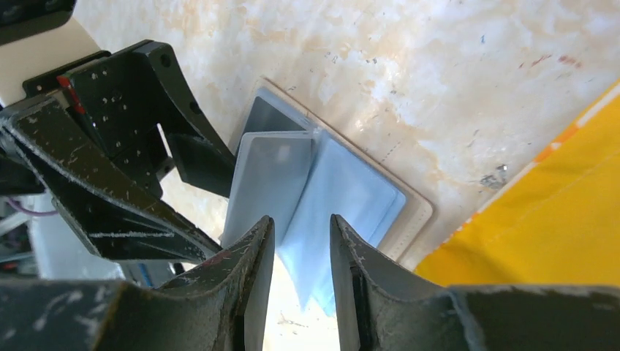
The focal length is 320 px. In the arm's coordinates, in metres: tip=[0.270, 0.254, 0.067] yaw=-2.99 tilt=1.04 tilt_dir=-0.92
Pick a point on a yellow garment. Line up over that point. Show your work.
Yellow garment: at (541, 239)
Going straight down, the gripper lands at: (354, 212)
Offset right in the picture ≈ 0.090 m
Offset up in the picture ≈ -0.005 m
Picture right, in the arm's axes = (cos(yaw), sin(yaw)) = (cos(-2.99), sin(-2.99)) = (-0.989, -0.151)
Picture up, in the arm's axes = (-sin(yaw), cos(yaw)) = (0.151, -0.989)
Move = offset right × picture right + offset up × picture up = 0.090 × (-0.989, -0.151) + (-0.005) × (0.151, -0.989) = (-0.090, -0.009) m
New position = tip + move = (0.270, 0.254) + (-0.090, -0.009) = (0.180, 0.245) m
Distance to move = √((-0.090)² + (-0.009)²) = 0.090 m
Already lined up (within 0.02 m)? 0.090 ≥ 0.02, so no
